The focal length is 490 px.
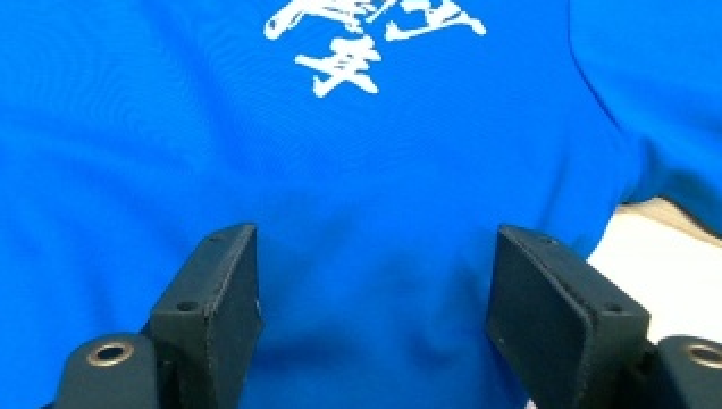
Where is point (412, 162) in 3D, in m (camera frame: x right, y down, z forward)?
(0.015, -0.012, 0.144)

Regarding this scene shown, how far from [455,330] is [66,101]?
0.440ft

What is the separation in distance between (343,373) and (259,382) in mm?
18

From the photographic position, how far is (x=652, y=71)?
162mm

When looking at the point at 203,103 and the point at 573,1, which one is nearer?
the point at 203,103

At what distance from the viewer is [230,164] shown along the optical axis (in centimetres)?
14.0

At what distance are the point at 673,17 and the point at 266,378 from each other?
0.587ft

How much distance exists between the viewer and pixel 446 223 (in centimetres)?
13.1

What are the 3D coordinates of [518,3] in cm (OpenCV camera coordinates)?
(5.5, -7.0, 17.9)

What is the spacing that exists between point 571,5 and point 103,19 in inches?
6.35

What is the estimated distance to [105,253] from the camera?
0.122 meters

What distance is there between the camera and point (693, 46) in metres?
0.171

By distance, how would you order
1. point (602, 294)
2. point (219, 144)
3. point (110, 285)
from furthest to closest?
point (219, 144)
point (110, 285)
point (602, 294)

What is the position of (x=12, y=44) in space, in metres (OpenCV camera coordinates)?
(-0.116, -0.053, 0.159)

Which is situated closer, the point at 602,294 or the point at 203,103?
the point at 602,294

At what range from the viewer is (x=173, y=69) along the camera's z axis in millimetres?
160

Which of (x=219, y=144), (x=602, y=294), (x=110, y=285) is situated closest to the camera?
(x=602, y=294)

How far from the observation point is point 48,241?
0.121 meters

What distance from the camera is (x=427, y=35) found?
17.1 centimetres

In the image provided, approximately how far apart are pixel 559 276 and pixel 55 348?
0.105 metres

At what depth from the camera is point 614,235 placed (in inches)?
5.36

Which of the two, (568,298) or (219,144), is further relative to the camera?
(219,144)

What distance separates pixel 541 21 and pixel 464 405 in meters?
0.134
